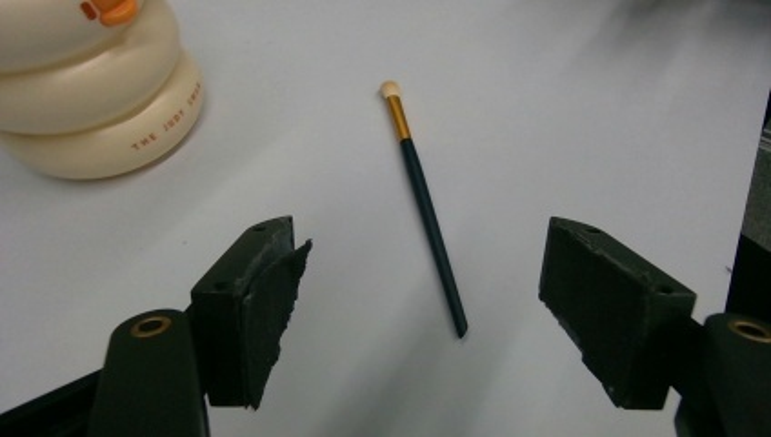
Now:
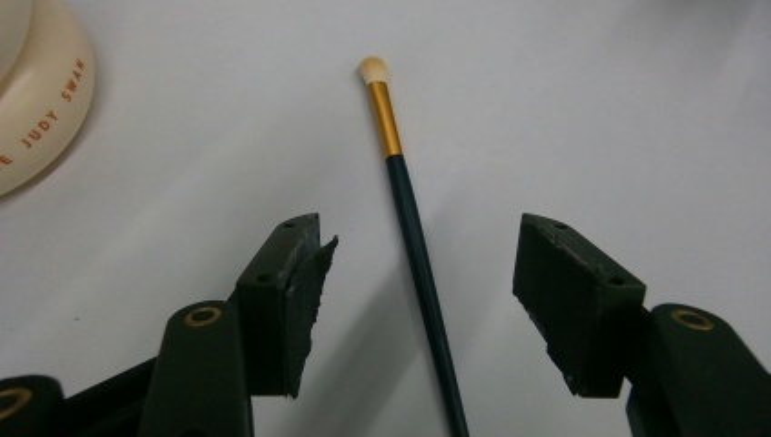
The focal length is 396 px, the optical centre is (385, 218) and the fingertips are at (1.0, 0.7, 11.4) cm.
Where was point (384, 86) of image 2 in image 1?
[398, 99]
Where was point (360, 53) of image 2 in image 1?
[381, 78]
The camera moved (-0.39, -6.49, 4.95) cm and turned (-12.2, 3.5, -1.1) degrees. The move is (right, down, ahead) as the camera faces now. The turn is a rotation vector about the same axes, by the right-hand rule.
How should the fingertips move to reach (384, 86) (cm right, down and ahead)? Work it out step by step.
Same point in image 1: (398, 99)
Lens distortion: small
Corrected for the turn = (398, 99) rotated by (12.2, -3.5, 1.1) degrees = (377, -1)
Shift in y = -1 − 86 = -87 px
Pixels from centre = -1 − 218 = -219 px
Depth = (focal length × move down − pixels from centre × move ahead) / shift = (396 × (-6.49) − (-219) × 4.95) / (-87) = (-2570.04 − (-1084.05)) / (-87) = -1485.99 / (-87) = 17.1 cm
Right of the camera = (x − centre x) × depth / focal length = (384 − 385) × 17.1 / 396 = 0.0 cm
Down from the camera = (y − centre y) × depth / focal length = (86 − 218) × 17.1 / 396 = -5.7 cm
From the fingertips = (right, down, depth) − fingertips = (0.0, -5.7, 17.1) − (1.0, 0.7, 11.4) = (-1.0, -6.4, 5.7) cm
Between the fingers? no
